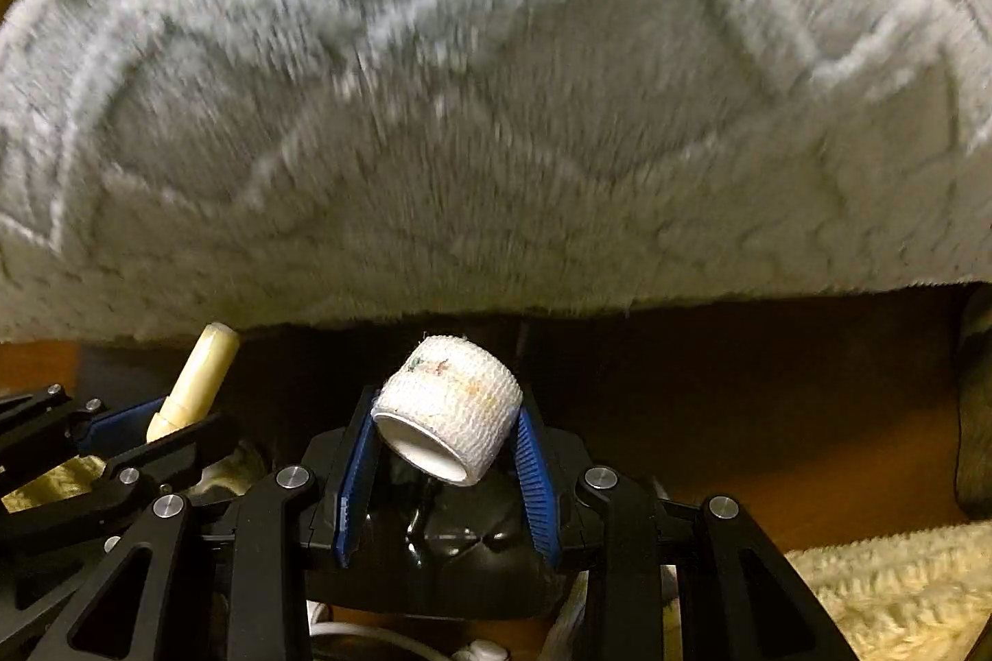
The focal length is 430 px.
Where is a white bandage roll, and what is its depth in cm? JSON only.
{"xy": [449, 409], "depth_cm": 9.3}
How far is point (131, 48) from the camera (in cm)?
6.5
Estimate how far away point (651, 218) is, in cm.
10.3
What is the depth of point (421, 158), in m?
0.09
